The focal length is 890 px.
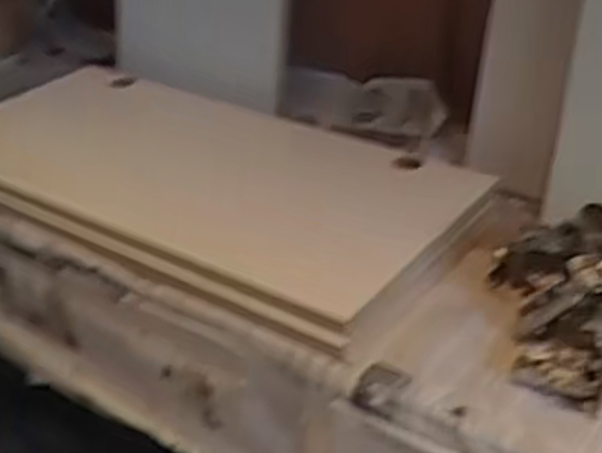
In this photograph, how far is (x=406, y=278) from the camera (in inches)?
32.35

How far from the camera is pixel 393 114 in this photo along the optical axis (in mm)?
1133

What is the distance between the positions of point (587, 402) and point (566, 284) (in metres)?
0.102

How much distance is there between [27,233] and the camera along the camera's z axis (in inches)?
38.27

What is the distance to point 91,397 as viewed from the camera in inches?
39.86

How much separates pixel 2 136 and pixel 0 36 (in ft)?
1.940

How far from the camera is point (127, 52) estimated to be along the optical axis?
4.516 feet

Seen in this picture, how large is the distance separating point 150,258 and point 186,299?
5.4 centimetres

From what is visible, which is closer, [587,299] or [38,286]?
[587,299]

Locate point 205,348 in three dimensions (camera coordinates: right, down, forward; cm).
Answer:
(-9.1, 11.6, 85.5)

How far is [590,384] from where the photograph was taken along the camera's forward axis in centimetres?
70.0

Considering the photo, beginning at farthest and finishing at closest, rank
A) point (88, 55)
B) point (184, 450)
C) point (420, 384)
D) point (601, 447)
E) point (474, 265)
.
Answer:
point (88, 55) > point (184, 450) > point (474, 265) > point (420, 384) > point (601, 447)

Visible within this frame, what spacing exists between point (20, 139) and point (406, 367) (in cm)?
53.7

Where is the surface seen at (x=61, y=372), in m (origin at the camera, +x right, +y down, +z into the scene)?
(-0.278, 0.168, 1.033)

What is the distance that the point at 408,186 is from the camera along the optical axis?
0.970 meters

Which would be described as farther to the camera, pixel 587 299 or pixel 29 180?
pixel 29 180

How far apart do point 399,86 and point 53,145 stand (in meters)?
0.424

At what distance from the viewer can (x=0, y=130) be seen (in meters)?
1.010

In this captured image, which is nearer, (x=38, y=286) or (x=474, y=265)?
(x=474, y=265)

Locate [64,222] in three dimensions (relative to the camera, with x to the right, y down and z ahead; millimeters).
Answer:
(-251, -4, 940)

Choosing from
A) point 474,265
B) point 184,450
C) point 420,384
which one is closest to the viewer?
point 420,384

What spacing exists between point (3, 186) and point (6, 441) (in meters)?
0.861

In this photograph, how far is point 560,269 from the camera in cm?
80.5
